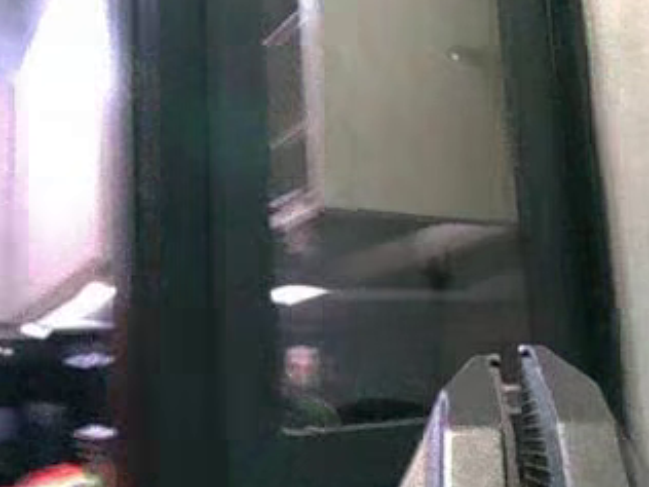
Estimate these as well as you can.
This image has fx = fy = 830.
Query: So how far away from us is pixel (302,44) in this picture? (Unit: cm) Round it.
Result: I'd estimate 99 centimetres.
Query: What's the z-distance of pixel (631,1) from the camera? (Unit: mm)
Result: The camera is 1084 millimetres from pixel (631,1).
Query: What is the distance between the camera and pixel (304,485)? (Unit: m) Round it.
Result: I'd estimate 0.80 metres.
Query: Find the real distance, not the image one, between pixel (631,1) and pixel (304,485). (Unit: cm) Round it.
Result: That's roughly 76 centimetres.
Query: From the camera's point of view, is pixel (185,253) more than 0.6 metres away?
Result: yes
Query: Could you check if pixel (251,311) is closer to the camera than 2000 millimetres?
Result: yes
